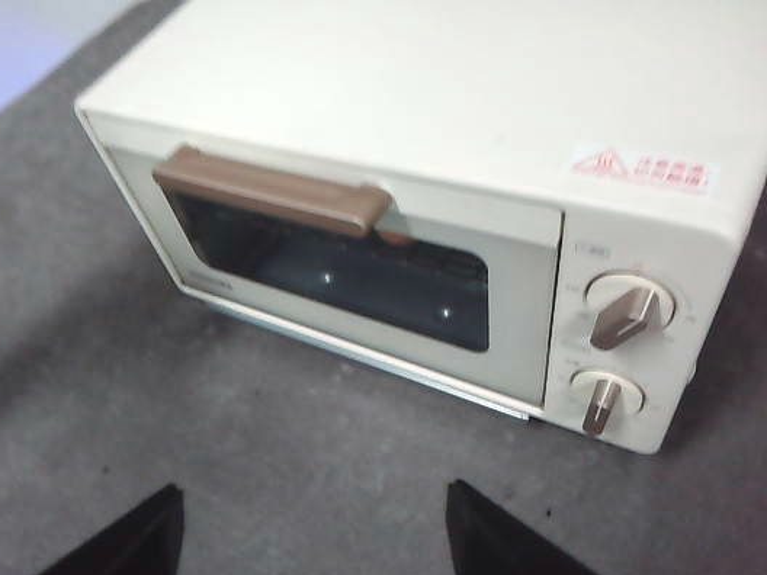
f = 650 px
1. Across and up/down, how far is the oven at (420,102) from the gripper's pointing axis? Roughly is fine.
5 cm to the right, 7 cm up
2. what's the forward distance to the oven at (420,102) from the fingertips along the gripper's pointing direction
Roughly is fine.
24 cm
